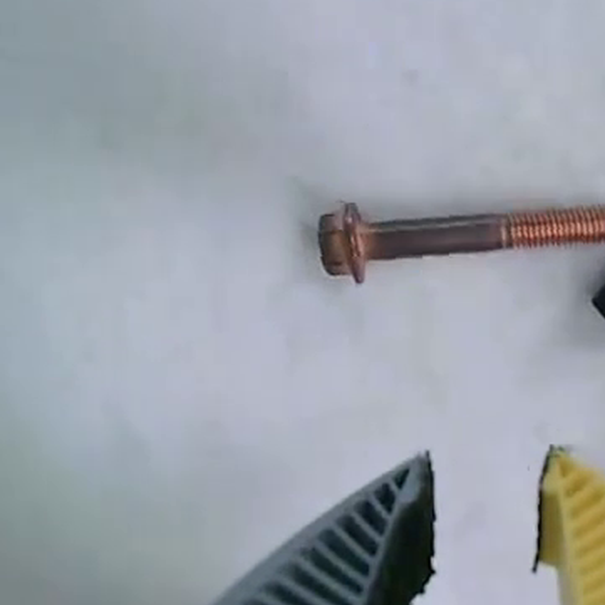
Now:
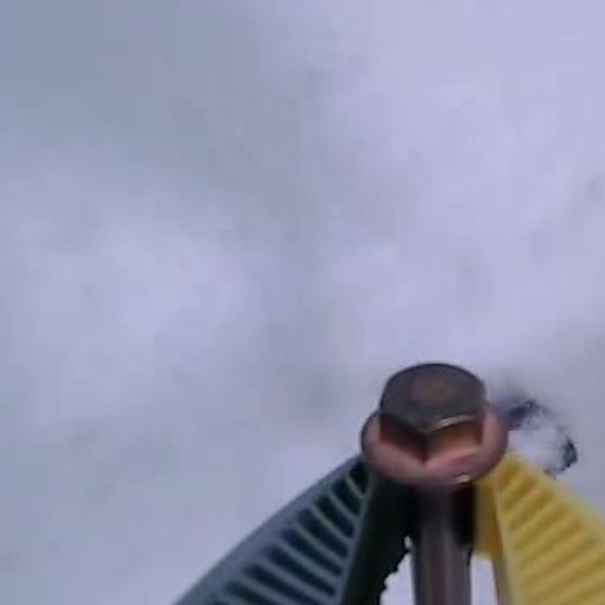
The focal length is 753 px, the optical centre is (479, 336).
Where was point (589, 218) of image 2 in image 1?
out of view
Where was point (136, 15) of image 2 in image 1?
out of view
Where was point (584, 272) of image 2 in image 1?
out of view
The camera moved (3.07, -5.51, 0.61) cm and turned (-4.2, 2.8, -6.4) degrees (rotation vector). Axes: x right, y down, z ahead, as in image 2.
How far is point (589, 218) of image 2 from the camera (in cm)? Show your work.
In image 1: out of view, so can't triangulate
Depth ~ 16.9 cm
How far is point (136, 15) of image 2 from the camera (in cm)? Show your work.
In image 1: out of view, so can't triangulate
Depth ~ 15.5 cm
